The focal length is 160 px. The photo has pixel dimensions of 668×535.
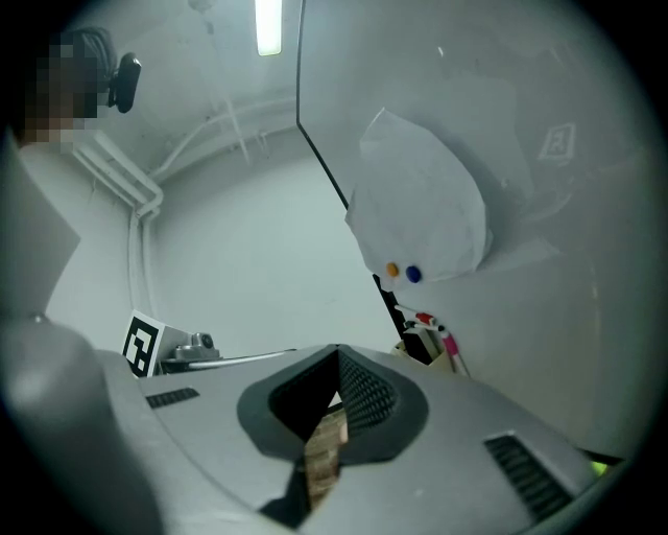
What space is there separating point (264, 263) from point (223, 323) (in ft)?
2.315

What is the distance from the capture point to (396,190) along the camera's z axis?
0.189 metres

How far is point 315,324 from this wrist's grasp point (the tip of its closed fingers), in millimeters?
1407

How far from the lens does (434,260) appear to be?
0.190 metres

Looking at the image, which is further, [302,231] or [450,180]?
[302,231]

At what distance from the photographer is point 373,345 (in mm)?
1454

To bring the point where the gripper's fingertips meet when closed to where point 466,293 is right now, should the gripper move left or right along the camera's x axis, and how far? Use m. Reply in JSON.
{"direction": "right", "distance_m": 0.169}

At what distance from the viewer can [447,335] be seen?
8.34 inches

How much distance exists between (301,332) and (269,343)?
0.310 m

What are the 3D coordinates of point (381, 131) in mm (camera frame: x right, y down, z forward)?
(51, -151, 138)

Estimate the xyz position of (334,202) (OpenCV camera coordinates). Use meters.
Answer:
(-0.011, -0.758, 1.737)

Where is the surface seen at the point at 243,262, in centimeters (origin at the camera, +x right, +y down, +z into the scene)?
(-90.5, -5.1, 142.9)

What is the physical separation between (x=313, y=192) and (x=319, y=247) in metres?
0.681

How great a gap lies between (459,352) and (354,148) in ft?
1.308

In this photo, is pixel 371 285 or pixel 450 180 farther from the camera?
pixel 371 285

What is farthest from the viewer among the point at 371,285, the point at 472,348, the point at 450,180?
the point at 371,285

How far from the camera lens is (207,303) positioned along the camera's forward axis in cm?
128.5

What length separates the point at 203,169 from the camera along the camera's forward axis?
5.120 ft

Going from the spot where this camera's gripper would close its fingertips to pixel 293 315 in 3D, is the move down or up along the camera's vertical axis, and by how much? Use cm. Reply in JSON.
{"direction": "down", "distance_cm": 38.4}

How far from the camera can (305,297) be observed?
1.459 metres

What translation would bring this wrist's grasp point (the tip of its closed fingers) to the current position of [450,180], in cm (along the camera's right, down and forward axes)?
(11.0, -13.2, 0.6)

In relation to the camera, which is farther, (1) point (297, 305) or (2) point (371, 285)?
(2) point (371, 285)

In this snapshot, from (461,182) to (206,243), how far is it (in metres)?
1.980

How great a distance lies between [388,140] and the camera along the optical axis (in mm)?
142

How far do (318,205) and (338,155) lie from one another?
147.3 centimetres

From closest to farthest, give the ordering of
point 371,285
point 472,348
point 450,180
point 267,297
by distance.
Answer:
point 450,180 → point 472,348 → point 267,297 → point 371,285

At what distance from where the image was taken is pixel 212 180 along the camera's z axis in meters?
1.552
